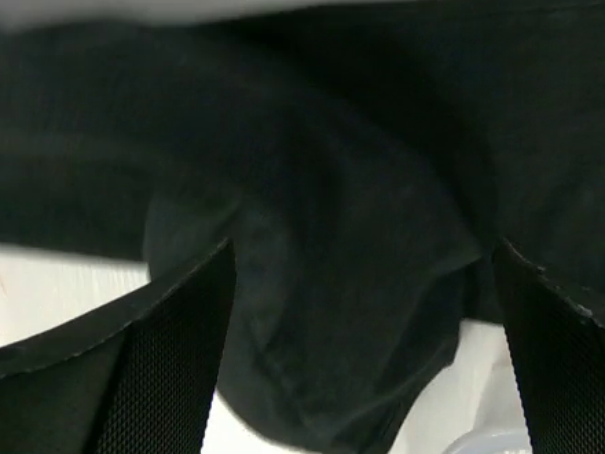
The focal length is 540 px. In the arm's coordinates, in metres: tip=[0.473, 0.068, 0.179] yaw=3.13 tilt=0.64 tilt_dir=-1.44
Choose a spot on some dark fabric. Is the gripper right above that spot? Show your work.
Dark fabric: at (363, 142)
Spot straight below the gripper: (386, 170)
Offset right in the image ≈ -0.010 m
Offset up in the image ≈ 0.013 m
Image right, in the arm's axes = (cos(yaw), sin(yaw)) = (cos(3.13), sin(3.13)) = (-1.000, 0.012)
Image up, in the arm's axes = (-sin(yaw), cos(yaw)) = (-0.012, -1.000)
Move = offset right · image right + offset up · image up = -0.010 · (-1.000, 0.012) + 0.013 · (-0.012, -1.000) = (0.010, -0.013) m
Goal = tip + move = (0.473, 0.068) + (0.010, -0.013) = (0.483, 0.055) m
Distance to move = √(0.010² + (-0.013)²) = 0.016 m
Lined up (within 0.02 m)? 0.016 < 0.02, so yes
